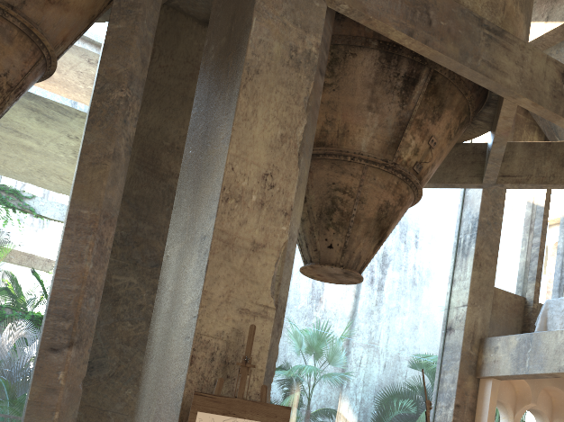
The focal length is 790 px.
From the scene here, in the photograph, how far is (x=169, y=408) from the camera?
5853 mm

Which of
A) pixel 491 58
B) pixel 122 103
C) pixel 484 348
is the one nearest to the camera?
pixel 122 103

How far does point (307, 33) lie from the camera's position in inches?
271

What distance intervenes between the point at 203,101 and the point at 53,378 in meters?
2.72

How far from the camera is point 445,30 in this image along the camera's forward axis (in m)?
8.87

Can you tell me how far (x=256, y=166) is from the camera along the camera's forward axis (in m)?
6.39

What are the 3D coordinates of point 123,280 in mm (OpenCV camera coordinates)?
(-1832, 807, 9318)

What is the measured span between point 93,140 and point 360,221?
3565 mm

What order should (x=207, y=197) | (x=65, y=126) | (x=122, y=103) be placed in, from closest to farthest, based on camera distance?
(x=207, y=197), (x=122, y=103), (x=65, y=126)

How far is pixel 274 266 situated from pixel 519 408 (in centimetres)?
934

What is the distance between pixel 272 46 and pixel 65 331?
2940mm

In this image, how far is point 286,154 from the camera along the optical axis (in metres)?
6.55

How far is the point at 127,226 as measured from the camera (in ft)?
31.1

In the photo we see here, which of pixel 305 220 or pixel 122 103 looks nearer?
pixel 122 103

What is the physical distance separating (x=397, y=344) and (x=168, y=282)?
162 feet

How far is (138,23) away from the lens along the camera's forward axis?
25.5ft

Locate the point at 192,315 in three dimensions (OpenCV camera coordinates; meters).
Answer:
(-0.68, 0.78, 5.99)

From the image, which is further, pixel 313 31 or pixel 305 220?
pixel 305 220

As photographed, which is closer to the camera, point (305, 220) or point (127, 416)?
point (127, 416)

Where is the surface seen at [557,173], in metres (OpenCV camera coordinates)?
(3.90, -0.54, 11.32)

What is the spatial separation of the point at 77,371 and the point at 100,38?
1571 inches

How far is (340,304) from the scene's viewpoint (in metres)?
55.2

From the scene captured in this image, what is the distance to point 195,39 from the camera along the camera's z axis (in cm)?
1047
